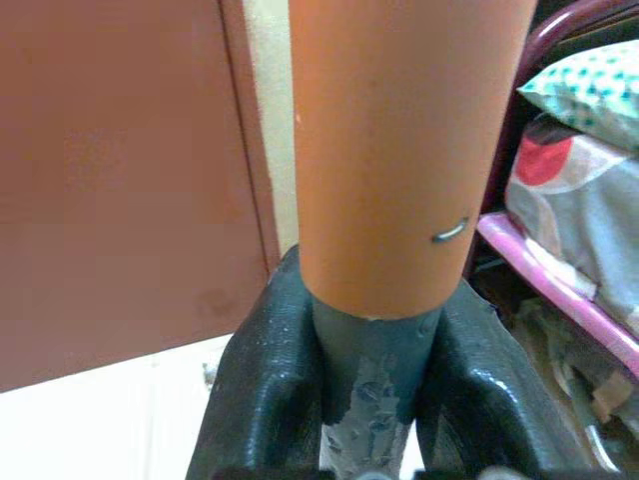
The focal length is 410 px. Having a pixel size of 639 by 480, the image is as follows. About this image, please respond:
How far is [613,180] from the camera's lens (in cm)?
62.8

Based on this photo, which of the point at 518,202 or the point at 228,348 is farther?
the point at 518,202

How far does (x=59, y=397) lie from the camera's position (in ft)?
3.203

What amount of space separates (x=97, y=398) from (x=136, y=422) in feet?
0.436

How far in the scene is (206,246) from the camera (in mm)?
923

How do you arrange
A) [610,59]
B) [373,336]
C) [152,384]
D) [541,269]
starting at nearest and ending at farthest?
[373,336] → [610,59] → [541,269] → [152,384]

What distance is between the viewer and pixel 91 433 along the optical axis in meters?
0.899

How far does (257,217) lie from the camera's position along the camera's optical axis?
923mm

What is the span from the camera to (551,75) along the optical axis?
2.318 ft

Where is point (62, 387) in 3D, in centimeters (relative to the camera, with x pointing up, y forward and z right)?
(-36.2, 99.9, -64.9)

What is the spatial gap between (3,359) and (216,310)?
0.484 m

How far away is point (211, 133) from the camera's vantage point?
78.3 cm

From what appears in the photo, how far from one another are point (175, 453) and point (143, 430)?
10.1 cm

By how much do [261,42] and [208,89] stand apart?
0.126 m

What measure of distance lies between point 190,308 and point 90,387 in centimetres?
31.0

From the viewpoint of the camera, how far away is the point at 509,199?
851 mm

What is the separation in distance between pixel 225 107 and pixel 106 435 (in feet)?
2.476

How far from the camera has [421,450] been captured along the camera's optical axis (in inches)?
2.88

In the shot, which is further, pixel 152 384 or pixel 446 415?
pixel 152 384

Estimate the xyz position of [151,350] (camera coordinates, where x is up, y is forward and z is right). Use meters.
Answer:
(-0.283, 1.047, -0.447)

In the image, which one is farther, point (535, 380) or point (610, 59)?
point (610, 59)

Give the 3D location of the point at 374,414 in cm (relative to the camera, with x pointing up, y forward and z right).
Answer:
(-3.0, 7.1, 0.9)

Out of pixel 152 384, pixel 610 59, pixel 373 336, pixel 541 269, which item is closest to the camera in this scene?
pixel 373 336
